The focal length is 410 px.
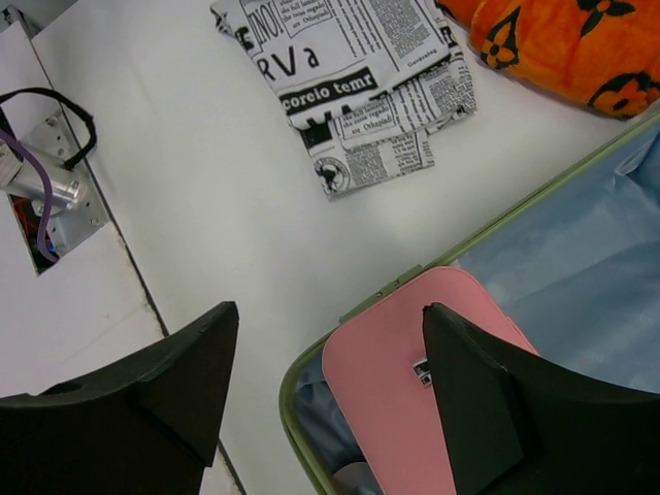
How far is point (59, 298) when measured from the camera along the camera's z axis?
1.714ft

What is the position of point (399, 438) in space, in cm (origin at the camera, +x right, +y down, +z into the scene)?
(3.8, 11.4, 24.8)

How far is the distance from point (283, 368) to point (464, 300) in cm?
24.6

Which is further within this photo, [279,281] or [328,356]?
[279,281]

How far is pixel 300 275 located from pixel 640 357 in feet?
1.087

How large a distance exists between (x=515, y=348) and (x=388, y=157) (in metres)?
0.376

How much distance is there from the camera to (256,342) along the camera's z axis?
0.454m

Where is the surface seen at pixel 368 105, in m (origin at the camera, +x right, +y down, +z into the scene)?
(0.034, -0.161, 0.446)

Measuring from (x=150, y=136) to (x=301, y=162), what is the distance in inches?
8.71

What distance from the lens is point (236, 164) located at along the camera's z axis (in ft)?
1.636

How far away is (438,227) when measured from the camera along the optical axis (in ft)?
1.404

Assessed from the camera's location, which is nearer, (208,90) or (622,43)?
(622,43)

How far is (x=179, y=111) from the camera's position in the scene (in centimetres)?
53.3

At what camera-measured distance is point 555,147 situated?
16.30 inches

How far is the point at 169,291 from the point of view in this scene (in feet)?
1.611

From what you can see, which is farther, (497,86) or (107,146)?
(107,146)

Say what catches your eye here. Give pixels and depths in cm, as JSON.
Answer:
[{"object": "pink case", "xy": [392, 392], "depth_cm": 25.7}]

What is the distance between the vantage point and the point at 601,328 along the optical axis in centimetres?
36.3
